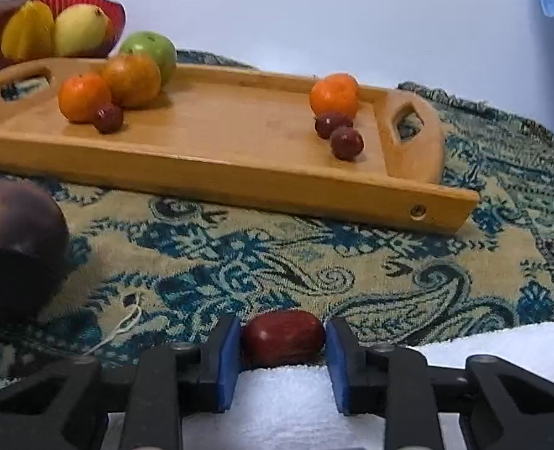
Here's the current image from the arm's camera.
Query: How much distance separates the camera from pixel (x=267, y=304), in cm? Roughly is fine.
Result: 19 cm
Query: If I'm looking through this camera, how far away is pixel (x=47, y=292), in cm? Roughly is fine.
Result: 16 cm
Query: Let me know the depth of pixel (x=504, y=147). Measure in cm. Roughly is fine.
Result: 41 cm
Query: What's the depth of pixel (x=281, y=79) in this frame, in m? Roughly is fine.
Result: 0.46 m
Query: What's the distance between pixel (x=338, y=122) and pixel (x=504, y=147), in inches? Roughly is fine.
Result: 8 in
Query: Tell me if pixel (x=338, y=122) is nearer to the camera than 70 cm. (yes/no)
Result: yes
